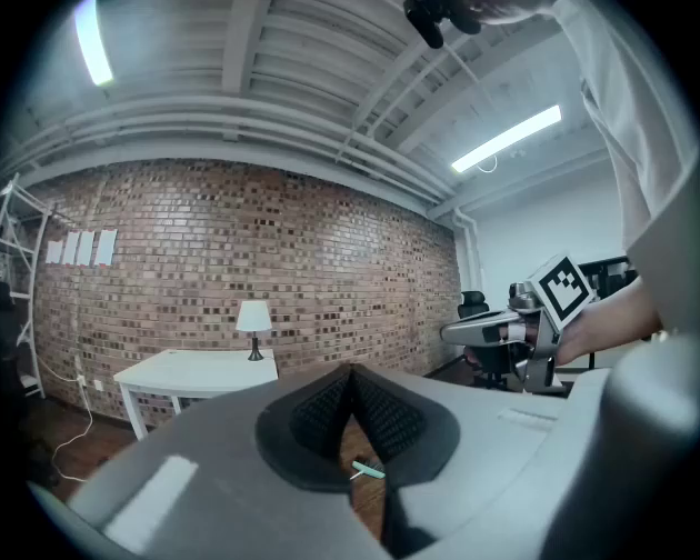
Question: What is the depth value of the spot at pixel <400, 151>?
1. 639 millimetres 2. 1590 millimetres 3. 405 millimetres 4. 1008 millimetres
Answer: 2

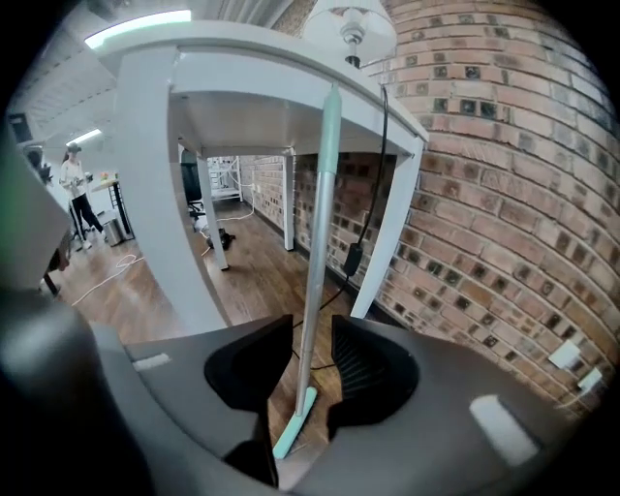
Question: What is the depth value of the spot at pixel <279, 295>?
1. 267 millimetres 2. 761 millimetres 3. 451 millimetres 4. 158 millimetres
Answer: 2

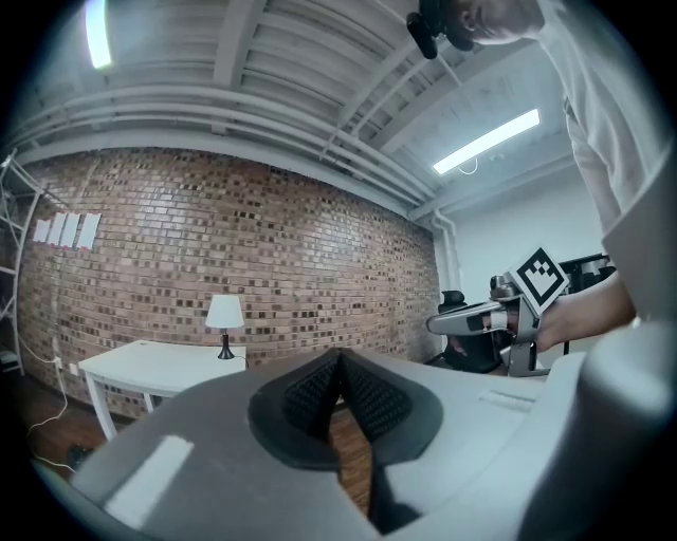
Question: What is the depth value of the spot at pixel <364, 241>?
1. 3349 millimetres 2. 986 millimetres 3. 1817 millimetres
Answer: 3

